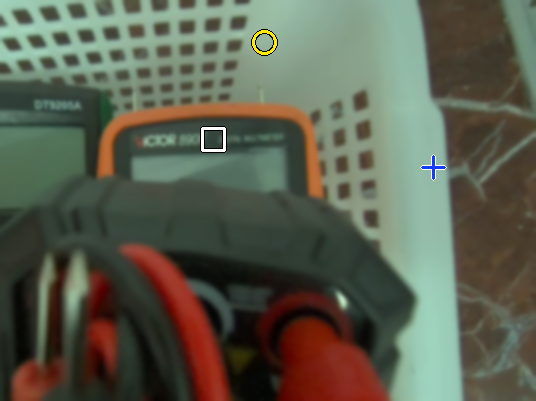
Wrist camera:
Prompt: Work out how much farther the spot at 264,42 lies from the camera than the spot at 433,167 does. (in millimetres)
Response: ~29 mm

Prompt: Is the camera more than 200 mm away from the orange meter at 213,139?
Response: no

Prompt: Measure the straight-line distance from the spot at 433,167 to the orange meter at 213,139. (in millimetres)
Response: ~73 mm

